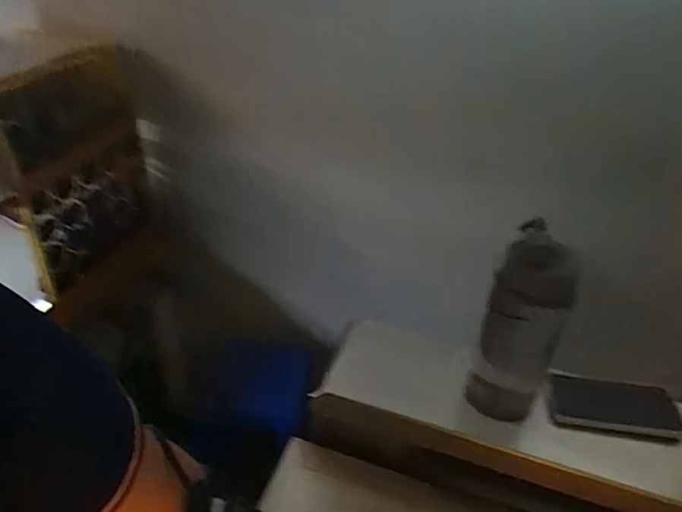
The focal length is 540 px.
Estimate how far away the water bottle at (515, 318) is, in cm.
65.1
